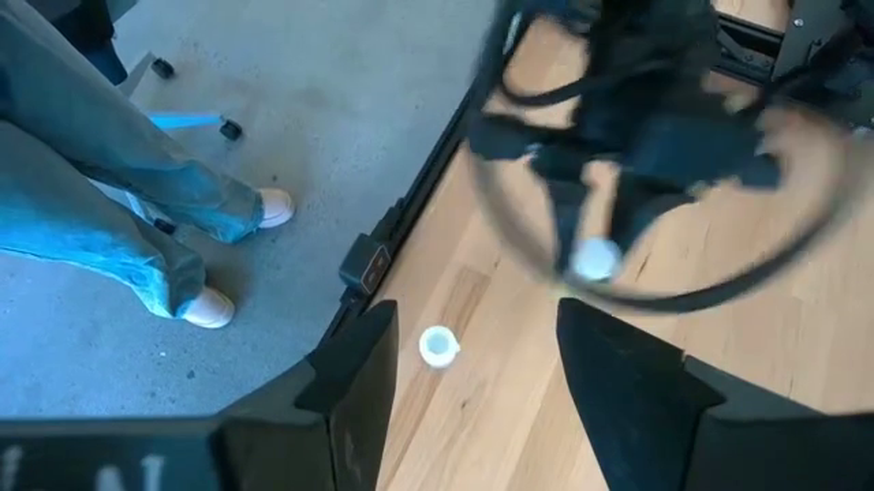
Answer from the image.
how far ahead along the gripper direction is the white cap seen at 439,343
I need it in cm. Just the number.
22.6
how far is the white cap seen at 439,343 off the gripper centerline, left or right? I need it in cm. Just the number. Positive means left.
0.7
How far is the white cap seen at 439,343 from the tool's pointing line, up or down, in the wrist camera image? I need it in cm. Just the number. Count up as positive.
-15.9
